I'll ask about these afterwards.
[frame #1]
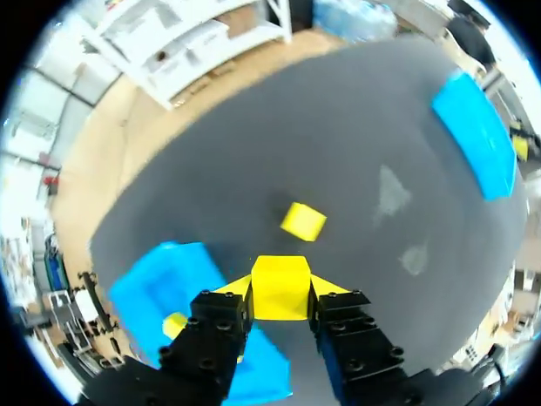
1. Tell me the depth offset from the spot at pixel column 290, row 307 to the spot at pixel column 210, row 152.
14.0cm
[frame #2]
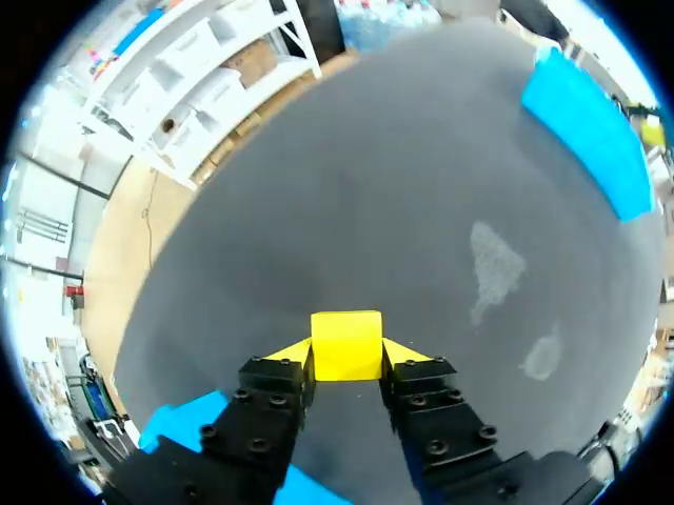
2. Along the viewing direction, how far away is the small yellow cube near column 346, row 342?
10.3cm
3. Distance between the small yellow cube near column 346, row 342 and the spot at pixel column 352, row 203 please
10.2cm
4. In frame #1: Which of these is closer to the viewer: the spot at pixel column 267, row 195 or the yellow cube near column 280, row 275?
the yellow cube near column 280, row 275
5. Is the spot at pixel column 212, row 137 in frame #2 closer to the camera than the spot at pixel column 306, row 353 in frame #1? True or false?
false
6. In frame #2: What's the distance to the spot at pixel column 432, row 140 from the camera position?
16.2cm
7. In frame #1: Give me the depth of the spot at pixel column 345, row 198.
20.9cm
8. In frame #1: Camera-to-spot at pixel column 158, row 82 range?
87.3cm
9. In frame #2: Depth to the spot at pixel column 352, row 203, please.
16.3cm
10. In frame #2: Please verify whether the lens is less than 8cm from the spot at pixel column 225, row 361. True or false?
false
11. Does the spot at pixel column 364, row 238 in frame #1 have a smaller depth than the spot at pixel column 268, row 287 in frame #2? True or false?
false
